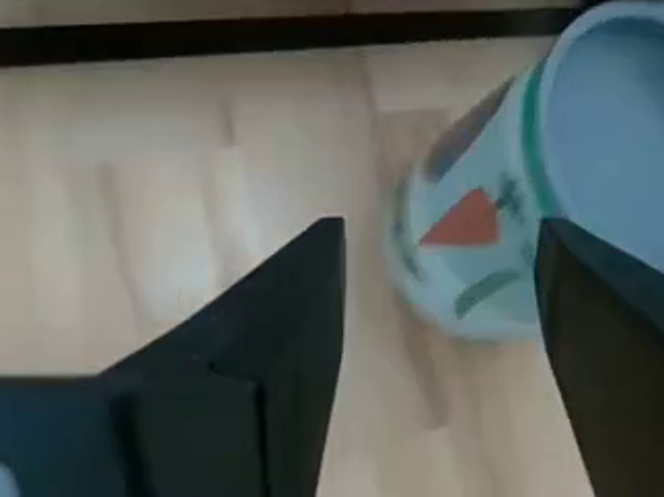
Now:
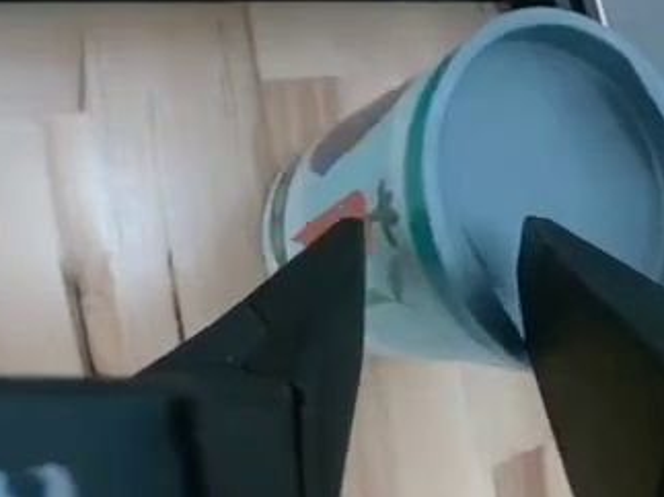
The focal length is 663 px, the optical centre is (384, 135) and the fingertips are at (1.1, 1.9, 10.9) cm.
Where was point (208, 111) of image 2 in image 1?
[333, 143]
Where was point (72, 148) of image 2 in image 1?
[224, 178]
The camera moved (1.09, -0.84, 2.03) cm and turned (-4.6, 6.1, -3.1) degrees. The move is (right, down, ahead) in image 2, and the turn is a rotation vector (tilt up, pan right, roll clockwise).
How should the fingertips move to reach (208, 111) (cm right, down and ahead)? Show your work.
Match in image 1: (333, 143)
Lens distortion: small
Without the rotation = (333, 143) rotated by (4.6, -6.1, 3.1) degrees = (262, 85)
Disparity in x = 262 - 208 = 54 px
Pixels from centre = 262 - 384 = -122 px
Depth = (focal length * move right - pixels from centre * move ahead) / disparity = (663 * 1.09 - (-122) * 2.03) / 54 = (722.67 - (-247.66)) / 54 = 970.33 / 54 = 18.0 cm
Right of the camera = (x - centre x) * depth / focal length = (208 - 384) * 18.0 / 663 = -4.8 cm
Down from the camera = (y - centre y) * depth / focal length = (111 - 135) * 18.0 / 663 = -0.7 cm
From the fingertips = (right, down, depth) - fingertips = (-4.8, -0.7, 18.0) - (1.1, 1.9, 10.9) = (-5.9, -2.6, 7.1) cm
If I closed now, would that point be between the fingertips? no
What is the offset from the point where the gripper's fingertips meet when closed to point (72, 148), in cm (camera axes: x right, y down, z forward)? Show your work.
Match in image 1: (224, 178)
Lens distortion: small
Without the rotation = (224, 178) rotated by (4.6, -6.1, 3.1) degrees = (147, 114)
Disparity in x = 147 - 72 = 75 px
Pixels from centre = 147 - 384 = -237 px
Depth = (focal length * move right - pixels from centre * move ahead) / disparity = (663 * 1.09 - (-237) * 2.03) / 75 = (722.67 - (-481.11)) / 75 = 1203.78 / 75 = 16.1 cm
Right of the camera = (x - centre x) * depth / focal length = (72 - 384) * 16.1 / 663 = -7.6 cm
Down from the camera = (y - centre y) * depth / focal length = (148 - 135) * 16.1 / 663 = 0.3 cm
From the fingertips = (right, down, depth) - fingertips = (-7.6, 0.3, 16.1) - (1.1, 1.9, 10.9) = (-8.7, -1.6, 5.2) cm
If I closed now, would that point be between the fingertips? no
